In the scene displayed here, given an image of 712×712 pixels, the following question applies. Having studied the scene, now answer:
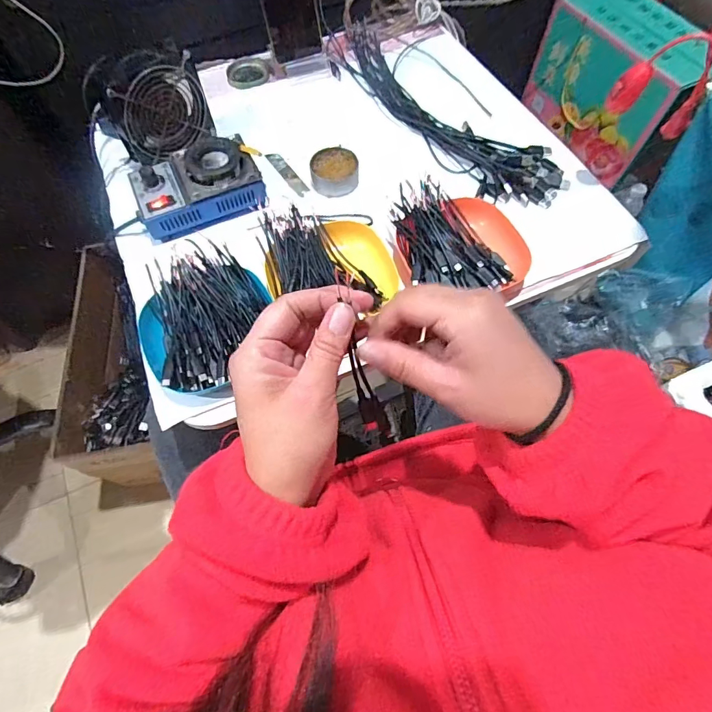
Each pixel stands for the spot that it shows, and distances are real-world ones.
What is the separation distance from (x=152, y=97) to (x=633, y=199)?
3.159 ft

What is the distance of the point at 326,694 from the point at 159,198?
51.9cm

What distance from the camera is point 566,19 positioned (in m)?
0.843

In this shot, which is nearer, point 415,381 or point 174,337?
point 415,381

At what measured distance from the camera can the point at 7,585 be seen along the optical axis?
2.545 ft

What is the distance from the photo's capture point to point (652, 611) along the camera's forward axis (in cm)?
21.6

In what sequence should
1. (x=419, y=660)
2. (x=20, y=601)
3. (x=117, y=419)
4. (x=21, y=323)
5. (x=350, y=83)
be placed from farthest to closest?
(x=21, y=323) > (x=20, y=601) > (x=117, y=419) > (x=350, y=83) > (x=419, y=660)

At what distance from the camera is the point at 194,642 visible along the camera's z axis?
9.51 inches

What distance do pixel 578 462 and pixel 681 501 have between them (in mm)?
71

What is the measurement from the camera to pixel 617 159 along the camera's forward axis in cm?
89.0

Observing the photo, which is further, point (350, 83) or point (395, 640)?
point (350, 83)

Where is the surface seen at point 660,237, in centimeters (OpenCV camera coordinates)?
(54.7, -21.4, 77.8)

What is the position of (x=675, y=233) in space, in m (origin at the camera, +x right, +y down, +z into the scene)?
(0.555, -0.212, 0.752)

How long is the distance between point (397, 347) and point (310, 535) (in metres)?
0.117

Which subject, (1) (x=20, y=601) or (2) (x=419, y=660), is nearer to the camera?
(2) (x=419, y=660)

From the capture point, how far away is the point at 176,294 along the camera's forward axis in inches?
18.27

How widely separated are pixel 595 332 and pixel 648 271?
160 millimetres

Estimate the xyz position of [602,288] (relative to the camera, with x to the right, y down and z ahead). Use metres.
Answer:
(0.495, -0.136, 0.869)

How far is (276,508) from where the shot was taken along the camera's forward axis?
0.233m

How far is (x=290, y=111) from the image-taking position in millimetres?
642

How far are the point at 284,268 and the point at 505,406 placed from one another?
31.2cm

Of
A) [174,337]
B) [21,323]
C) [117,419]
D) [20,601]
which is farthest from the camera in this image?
[21,323]

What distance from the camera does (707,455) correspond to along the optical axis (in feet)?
0.865
